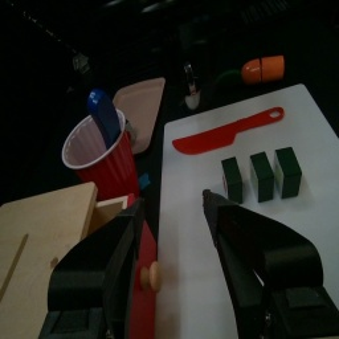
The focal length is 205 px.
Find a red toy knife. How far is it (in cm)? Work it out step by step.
Position in the image: (224, 134)
Opposite edges: (177, 151), (284, 115)
Apparent size = √((284 − 177)² + (151 − 115)²) = 113 px
Real size ≈ 17.8 cm
Depth = focal length × real size ÷ apparent size = 205 × 17.8 ÷ 113 = 32.3 cm
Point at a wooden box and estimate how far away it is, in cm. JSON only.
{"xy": [47, 245], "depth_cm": 20.3}
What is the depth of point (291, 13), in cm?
47.6
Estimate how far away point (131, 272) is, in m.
0.112
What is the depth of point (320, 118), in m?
0.302
